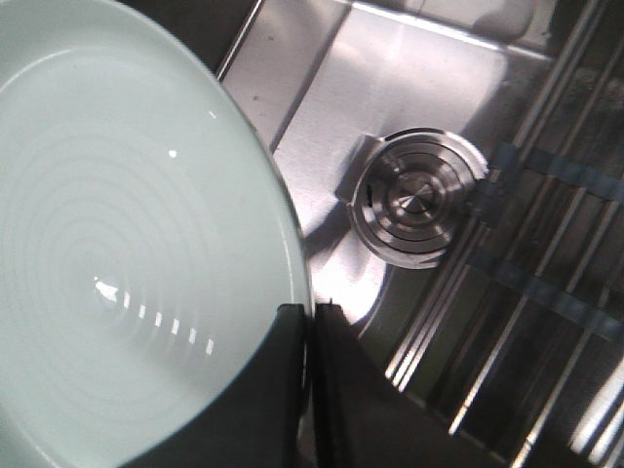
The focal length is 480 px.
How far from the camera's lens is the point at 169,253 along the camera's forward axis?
0.163 meters

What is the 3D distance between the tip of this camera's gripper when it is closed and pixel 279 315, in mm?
16

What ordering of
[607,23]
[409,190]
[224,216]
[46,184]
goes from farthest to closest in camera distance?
[409,190]
[607,23]
[46,184]
[224,216]

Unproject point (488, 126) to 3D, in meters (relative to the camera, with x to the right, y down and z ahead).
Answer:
(0.159, -0.083, 0.433)

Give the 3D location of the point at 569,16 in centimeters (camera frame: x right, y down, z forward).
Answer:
(19.5, -15.3, 36.6)

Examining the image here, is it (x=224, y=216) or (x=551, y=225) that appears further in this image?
(x=551, y=225)

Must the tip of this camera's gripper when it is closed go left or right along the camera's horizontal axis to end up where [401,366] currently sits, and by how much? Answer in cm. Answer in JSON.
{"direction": "right", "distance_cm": 5.1}

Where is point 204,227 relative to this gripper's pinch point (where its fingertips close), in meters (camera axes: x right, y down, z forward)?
(-0.035, -0.027, 0.037)

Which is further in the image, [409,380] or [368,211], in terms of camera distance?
[368,211]

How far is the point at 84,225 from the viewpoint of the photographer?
0.580ft

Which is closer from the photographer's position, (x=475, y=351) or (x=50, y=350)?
(x=50, y=350)

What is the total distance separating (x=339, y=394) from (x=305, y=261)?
0.168 ft

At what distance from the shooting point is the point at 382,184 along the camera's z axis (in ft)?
1.562

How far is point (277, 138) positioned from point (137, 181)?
0.369 meters

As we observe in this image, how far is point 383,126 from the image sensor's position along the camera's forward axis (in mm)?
481

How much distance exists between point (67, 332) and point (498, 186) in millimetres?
207

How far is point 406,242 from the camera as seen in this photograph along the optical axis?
0.457m

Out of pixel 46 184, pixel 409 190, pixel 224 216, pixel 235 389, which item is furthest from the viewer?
pixel 409 190

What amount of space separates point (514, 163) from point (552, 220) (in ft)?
0.202

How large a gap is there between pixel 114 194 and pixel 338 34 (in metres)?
0.406

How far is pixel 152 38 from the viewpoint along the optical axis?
0.147 m

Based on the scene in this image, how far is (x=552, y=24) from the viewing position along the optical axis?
377 millimetres

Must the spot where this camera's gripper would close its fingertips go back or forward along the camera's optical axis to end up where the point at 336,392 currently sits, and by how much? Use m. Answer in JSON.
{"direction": "back", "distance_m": 0.042}

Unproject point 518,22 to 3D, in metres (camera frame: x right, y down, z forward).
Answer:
(0.170, -0.161, 0.399)

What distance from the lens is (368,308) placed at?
1.500 ft

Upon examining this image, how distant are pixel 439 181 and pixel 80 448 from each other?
0.358 m

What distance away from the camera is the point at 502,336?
292mm
